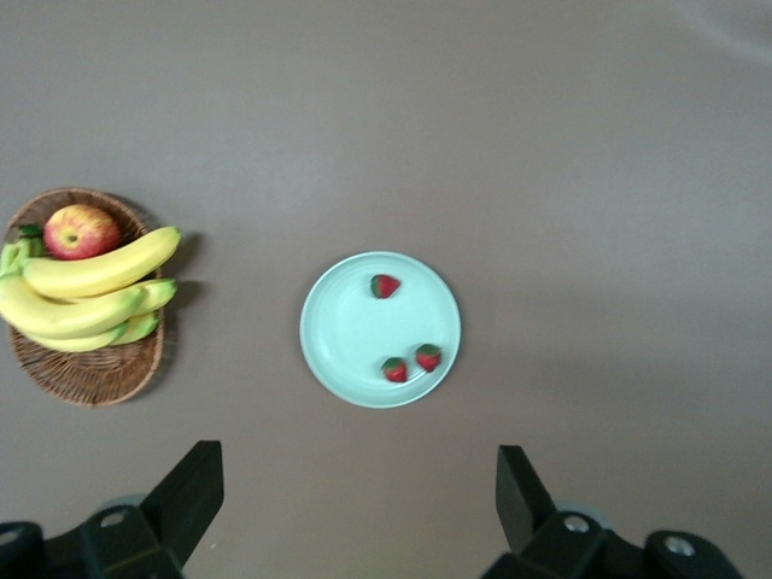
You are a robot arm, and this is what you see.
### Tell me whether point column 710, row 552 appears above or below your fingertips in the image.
below

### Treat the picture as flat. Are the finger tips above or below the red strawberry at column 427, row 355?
below

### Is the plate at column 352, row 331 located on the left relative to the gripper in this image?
yes

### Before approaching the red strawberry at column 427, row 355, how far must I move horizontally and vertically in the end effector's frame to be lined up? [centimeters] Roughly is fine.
6 cm to the right, 5 cm down

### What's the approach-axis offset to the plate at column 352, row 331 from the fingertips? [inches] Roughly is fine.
17 in

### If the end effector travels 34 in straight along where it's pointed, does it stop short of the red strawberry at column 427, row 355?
no

